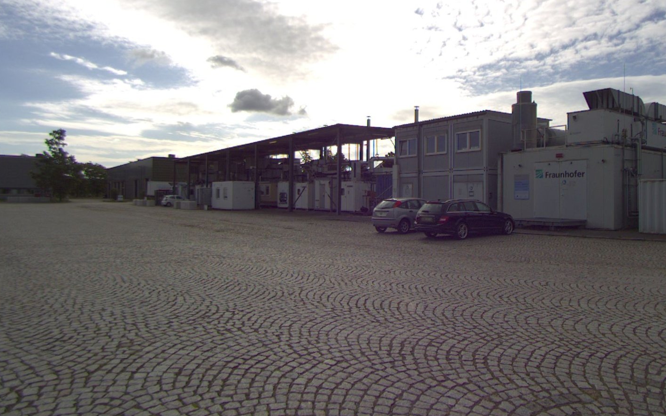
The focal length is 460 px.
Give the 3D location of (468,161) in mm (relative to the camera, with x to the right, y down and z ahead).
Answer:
(7391, -2438, 24521)

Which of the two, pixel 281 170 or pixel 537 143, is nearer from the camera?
pixel 537 143

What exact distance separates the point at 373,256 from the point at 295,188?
35810mm

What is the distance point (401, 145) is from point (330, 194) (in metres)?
12.9

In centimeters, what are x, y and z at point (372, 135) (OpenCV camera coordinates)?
(393, -695, 4548)

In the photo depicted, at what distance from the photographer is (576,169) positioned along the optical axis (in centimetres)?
1954

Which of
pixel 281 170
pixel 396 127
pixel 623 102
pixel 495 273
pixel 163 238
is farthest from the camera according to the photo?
pixel 281 170

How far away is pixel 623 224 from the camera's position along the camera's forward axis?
1883 centimetres

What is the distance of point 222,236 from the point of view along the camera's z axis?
1629 centimetres

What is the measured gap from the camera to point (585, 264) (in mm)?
10056

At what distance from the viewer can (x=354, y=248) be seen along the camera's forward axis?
12.7 meters

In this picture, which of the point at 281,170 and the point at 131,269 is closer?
the point at 131,269

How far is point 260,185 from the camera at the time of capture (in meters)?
53.2

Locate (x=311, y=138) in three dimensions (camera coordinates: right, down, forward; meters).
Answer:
(-2.26, -7.34, 50.93)

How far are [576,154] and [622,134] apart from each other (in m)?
1.96

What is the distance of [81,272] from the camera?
27.2 ft

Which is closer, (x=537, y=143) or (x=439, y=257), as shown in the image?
(x=439, y=257)

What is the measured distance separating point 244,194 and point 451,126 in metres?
28.2

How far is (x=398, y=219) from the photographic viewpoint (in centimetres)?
1952

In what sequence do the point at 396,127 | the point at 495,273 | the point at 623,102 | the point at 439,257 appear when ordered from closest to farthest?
the point at 495,273 → the point at 439,257 → the point at 623,102 → the point at 396,127

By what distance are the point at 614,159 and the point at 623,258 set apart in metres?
9.10

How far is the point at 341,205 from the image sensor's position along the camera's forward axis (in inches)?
1555

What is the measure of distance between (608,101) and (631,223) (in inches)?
215
